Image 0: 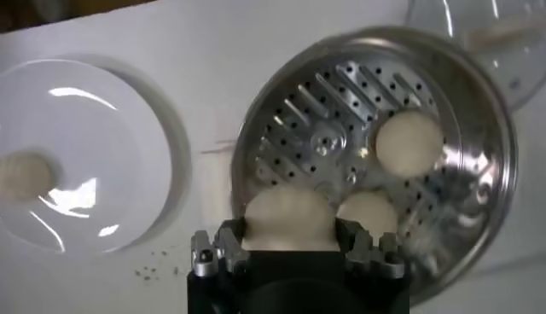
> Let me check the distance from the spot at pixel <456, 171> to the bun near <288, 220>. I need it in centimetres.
About 25.3 cm, straight-line.
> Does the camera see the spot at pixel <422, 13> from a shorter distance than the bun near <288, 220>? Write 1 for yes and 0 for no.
0
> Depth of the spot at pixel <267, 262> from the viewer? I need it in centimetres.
15.4 cm, roughly.
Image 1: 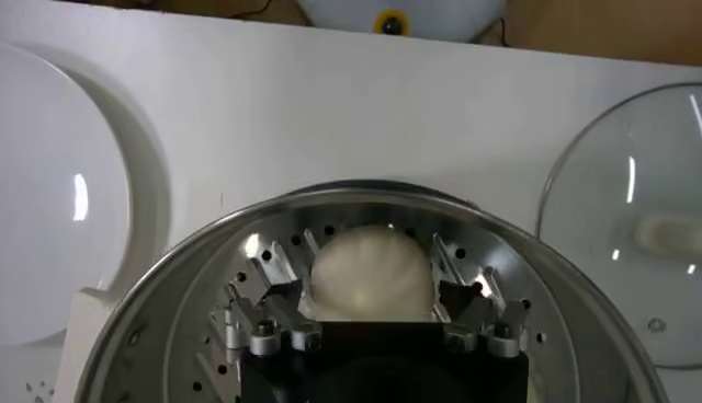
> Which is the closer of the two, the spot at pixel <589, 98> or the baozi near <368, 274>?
That's the baozi near <368, 274>.
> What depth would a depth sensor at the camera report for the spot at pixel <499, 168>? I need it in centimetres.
The depth is 37.1 cm.
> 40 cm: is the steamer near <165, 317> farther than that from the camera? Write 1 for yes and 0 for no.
0
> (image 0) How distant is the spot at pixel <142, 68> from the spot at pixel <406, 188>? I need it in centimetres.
About 43.4 cm apart.
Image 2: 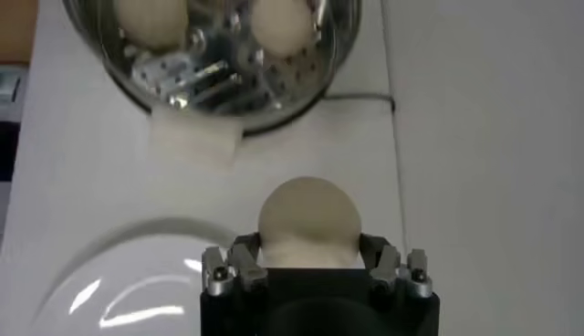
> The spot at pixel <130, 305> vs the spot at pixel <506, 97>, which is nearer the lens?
It's the spot at pixel <506, 97>.
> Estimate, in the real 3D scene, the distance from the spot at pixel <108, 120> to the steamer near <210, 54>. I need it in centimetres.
Roughly 21.7 cm.
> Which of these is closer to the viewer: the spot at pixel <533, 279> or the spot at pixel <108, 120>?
The spot at pixel <533, 279> sits closer.
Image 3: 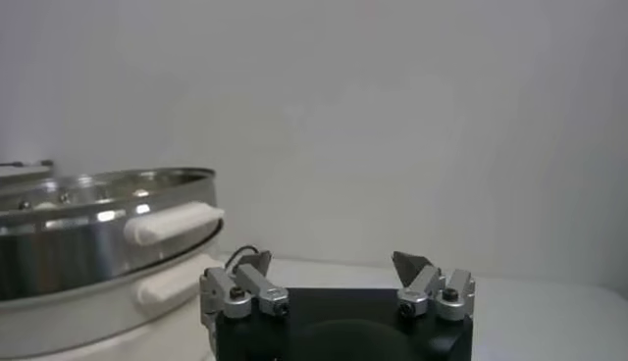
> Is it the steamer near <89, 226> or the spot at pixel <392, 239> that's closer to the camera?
The steamer near <89, 226> is closer.
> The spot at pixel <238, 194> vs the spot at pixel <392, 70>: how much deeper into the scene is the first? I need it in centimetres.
About 15.7 cm.
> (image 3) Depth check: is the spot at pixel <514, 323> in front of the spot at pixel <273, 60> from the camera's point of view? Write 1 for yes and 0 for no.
1
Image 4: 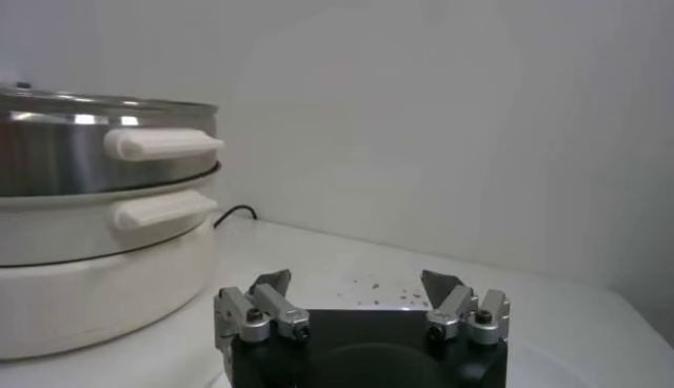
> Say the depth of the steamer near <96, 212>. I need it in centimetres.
Depth: 27.7 cm.
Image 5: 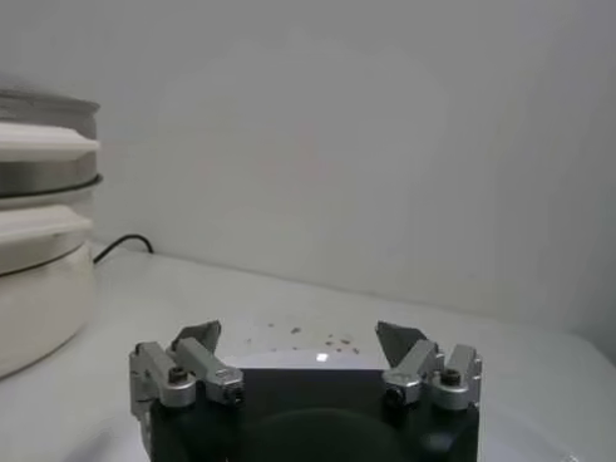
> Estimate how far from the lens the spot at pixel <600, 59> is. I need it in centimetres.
It's roughly 47.2 cm from the lens.
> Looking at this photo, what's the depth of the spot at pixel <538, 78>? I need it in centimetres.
It's roughly 48.8 cm from the lens.
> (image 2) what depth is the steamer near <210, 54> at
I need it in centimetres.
Somewhere near 36.1 cm.
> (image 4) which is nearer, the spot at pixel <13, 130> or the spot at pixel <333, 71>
The spot at pixel <13, 130> is closest.
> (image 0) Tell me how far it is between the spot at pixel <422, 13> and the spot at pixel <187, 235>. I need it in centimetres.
Estimated: 55.8 cm.
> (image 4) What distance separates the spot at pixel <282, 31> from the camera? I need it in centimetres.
Depth: 60.1 cm.
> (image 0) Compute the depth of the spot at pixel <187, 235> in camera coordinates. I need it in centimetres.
Somewhere near 50.5 cm.
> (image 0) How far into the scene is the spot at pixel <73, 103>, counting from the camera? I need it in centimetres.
44.3 cm from the camera.
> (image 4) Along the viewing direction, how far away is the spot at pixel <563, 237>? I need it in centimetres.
The camera is 51.7 cm from the spot at pixel <563, 237>.
